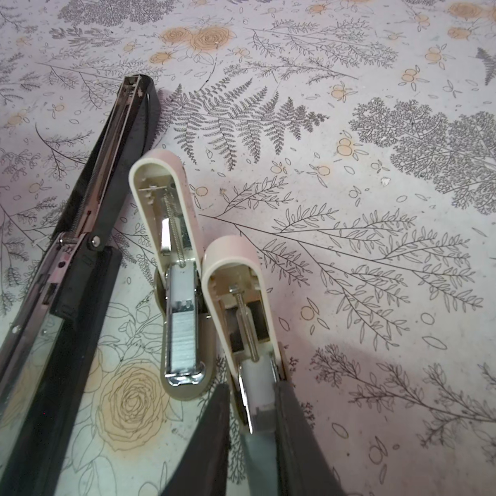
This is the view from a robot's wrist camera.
How far left or right of the fingertips is the staples at [181, 341]?
33 millimetres to the left
Still short of the staples at [181, 341] after the jaws advance 80 millimetres straight ahead? (Y/N)
N
